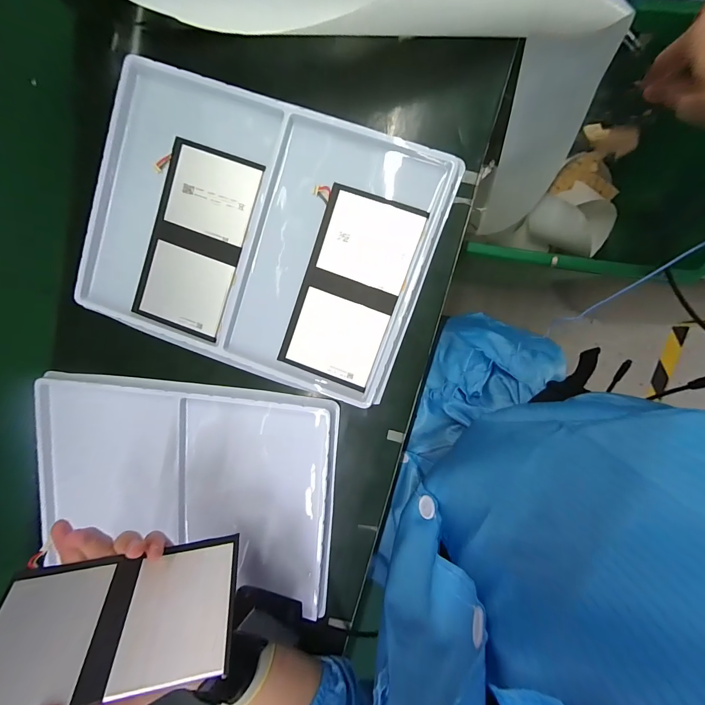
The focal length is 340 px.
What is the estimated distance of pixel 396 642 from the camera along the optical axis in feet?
0.908

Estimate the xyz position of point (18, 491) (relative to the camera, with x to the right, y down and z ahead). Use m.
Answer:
(-0.436, 0.181, 0.438)

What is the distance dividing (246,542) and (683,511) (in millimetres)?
361

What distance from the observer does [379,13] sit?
247mm

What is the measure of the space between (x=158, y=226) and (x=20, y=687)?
36.1cm

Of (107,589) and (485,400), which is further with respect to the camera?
(485,400)

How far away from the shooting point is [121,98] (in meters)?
0.308

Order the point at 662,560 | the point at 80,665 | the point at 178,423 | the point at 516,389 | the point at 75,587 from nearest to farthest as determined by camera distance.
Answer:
the point at 662,560 → the point at 80,665 → the point at 75,587 → the point at 178,423 → the point at 516,389

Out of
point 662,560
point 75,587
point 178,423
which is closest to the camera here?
point 662,560

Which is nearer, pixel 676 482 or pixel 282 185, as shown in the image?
pixel 676 482

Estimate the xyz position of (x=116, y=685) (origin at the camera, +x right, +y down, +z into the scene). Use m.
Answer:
(-0.156, 0.221, 0.223)

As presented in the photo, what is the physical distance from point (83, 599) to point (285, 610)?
0.520 feet

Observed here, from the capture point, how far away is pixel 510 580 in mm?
210

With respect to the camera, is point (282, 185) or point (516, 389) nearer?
point (282, 185)

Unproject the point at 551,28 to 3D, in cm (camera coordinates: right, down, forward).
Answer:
(15.9, -25.8, 26.7)

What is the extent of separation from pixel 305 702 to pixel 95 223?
50.7cm

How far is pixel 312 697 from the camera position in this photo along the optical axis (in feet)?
1.069

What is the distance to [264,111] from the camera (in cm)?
29.9

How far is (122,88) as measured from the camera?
30.6 centimetres

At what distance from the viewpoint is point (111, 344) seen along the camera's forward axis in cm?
46.2

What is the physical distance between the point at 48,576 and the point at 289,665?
23.2 centimetres

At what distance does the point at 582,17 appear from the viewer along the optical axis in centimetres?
26.3

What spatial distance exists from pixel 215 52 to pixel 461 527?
18.70 inches
